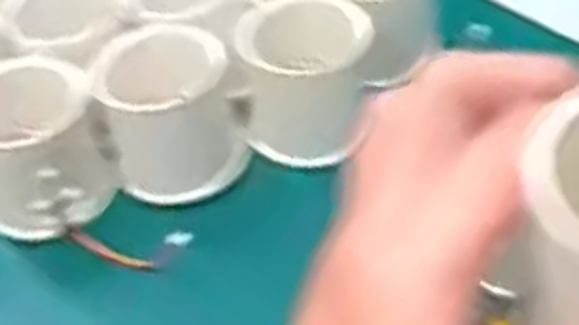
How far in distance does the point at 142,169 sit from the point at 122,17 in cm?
6.4

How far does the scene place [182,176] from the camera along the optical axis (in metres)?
0.488

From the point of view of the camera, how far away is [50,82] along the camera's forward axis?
46.5 centimetres

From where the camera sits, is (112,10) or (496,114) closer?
(496,114)

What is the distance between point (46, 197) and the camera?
18.01 inches

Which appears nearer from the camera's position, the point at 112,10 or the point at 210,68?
the point at 210,68

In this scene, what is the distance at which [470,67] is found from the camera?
0.256 meters

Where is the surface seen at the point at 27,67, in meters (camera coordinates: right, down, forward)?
(-0.106, -0.039, 0.471)

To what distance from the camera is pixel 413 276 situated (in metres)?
0.227

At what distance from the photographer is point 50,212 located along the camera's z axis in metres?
0.465

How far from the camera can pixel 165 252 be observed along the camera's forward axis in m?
0.450

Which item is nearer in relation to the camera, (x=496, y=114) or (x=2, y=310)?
(x=496, y=114)

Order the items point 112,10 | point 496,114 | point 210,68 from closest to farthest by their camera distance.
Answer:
point 496,114 < point 210,68 < point 112,10

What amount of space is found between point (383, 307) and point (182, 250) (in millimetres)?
231

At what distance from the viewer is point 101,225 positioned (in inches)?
18.64

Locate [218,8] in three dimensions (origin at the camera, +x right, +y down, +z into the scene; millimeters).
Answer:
(-29, -63, 480)

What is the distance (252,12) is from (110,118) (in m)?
0.072

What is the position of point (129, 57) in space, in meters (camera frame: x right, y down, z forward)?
(-0.065, -0.042, 0.471)

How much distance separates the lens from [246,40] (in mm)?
476

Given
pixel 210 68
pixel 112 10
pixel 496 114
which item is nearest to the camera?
pixel 496 114

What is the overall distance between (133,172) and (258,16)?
0.274 ft

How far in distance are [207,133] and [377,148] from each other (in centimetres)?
23.3

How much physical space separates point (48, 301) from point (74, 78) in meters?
0.088
